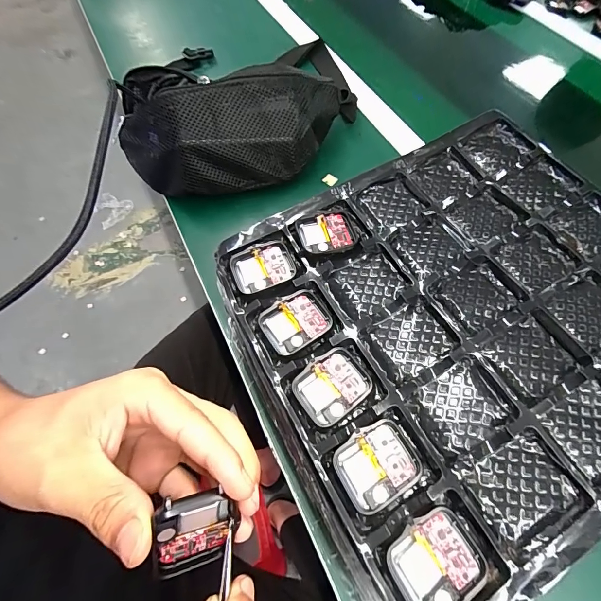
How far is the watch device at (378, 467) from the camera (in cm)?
19.5
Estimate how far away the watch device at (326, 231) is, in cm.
26.6
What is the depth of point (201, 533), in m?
0.16
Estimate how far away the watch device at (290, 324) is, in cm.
23.6
